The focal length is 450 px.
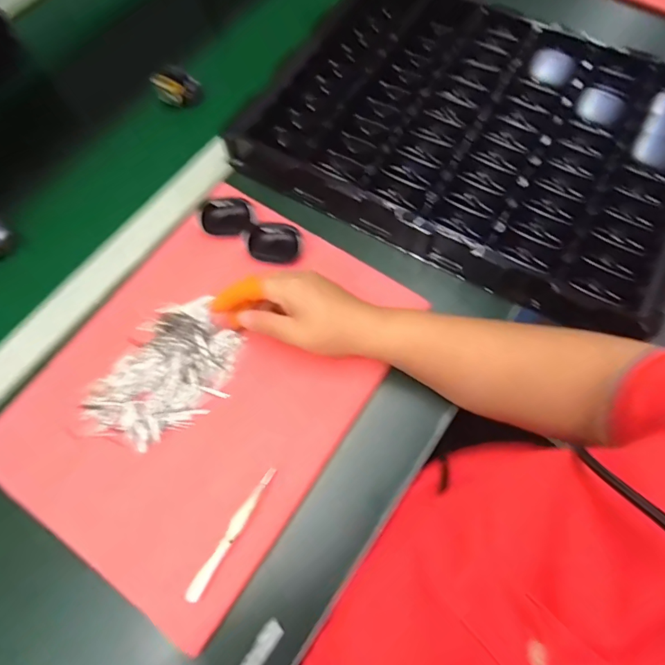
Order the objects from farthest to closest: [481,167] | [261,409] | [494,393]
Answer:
1. [481,167]
2. [261,409]
3. [494,393]

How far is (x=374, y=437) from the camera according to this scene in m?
0.408

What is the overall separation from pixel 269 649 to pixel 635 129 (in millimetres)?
604

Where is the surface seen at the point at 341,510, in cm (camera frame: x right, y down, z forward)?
(0.9, 15.3, 39.0)

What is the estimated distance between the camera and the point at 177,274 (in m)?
0.455

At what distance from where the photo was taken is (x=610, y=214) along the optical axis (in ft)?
1.399

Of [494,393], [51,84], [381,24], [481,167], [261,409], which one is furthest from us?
[51,84]

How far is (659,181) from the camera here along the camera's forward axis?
43.8cm

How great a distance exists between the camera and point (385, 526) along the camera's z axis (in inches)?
14.52

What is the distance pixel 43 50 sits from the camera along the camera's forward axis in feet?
2.417

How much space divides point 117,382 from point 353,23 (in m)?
0.517

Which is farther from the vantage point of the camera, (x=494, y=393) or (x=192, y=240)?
(x=192, y=240)

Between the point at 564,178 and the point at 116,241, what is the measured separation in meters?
0.473

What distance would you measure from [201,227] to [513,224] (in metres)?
0.318

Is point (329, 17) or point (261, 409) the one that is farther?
point (329, 17)

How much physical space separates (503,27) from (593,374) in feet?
1.463

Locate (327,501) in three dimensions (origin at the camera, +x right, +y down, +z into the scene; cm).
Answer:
(-0.3, 14.5, 39.1)

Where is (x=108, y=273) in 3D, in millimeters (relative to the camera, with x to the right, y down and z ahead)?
(-232, -61, 478)

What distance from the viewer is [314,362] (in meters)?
0.423

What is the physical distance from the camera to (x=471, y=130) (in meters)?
0.471

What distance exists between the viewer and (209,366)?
41.9 cm

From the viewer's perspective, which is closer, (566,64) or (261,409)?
(261,409)

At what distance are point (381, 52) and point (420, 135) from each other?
0.142 m
